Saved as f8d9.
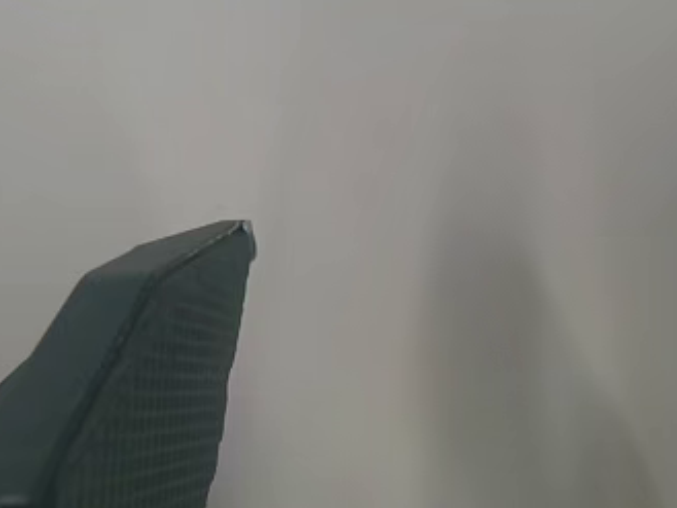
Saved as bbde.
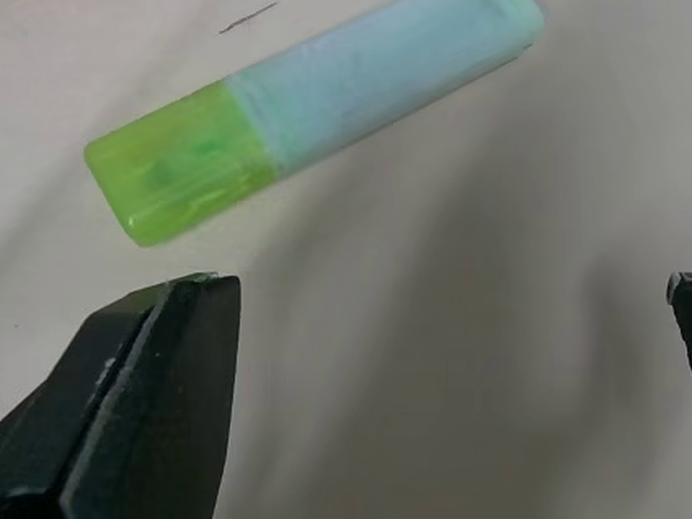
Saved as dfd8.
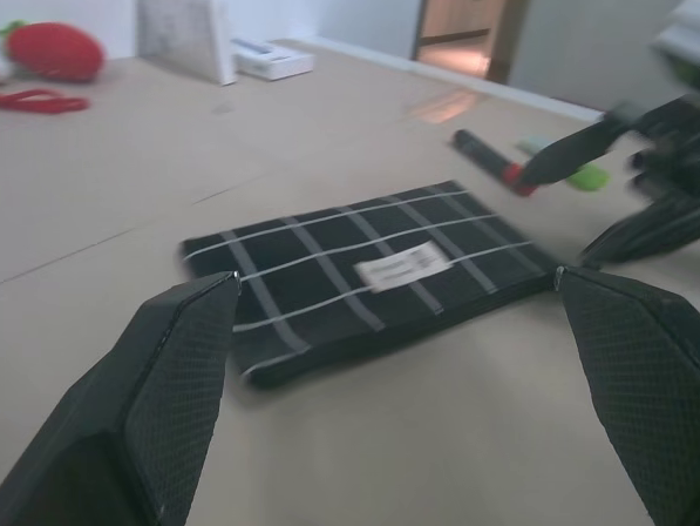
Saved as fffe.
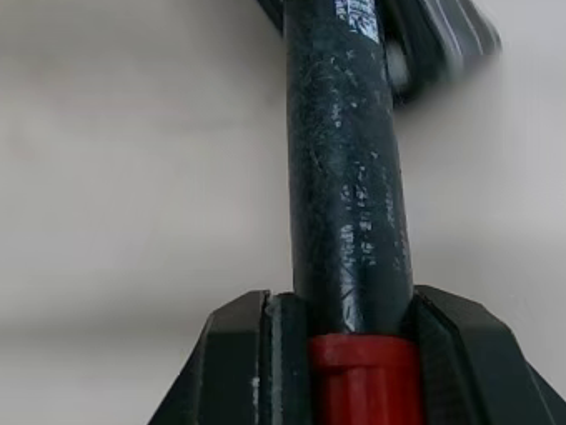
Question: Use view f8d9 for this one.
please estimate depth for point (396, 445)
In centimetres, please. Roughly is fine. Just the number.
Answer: 14

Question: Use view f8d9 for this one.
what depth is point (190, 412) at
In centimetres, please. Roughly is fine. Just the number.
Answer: 8

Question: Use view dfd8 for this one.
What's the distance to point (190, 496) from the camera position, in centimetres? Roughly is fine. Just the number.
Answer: 7

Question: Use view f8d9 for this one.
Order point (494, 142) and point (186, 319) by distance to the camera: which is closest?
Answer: point (186, 319)

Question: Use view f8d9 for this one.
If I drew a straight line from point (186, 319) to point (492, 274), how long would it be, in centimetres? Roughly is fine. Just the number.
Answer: 8

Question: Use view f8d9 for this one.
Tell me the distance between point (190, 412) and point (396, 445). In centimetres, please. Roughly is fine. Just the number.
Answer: 6

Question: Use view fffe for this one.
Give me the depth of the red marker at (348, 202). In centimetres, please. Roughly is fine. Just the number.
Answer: 9

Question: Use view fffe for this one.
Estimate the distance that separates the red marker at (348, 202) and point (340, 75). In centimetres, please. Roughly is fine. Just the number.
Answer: 2

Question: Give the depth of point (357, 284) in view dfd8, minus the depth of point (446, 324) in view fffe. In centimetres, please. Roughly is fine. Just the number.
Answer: 17

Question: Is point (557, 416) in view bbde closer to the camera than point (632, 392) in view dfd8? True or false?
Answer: false

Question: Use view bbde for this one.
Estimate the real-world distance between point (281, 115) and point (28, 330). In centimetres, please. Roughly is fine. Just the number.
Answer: 7

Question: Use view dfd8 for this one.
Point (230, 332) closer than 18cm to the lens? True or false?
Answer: true

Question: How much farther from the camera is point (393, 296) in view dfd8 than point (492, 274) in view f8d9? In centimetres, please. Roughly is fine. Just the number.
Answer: 9

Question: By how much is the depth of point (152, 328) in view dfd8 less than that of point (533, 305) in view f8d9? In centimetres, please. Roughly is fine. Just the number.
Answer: 8

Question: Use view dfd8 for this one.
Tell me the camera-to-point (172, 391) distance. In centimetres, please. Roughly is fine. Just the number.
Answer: 7

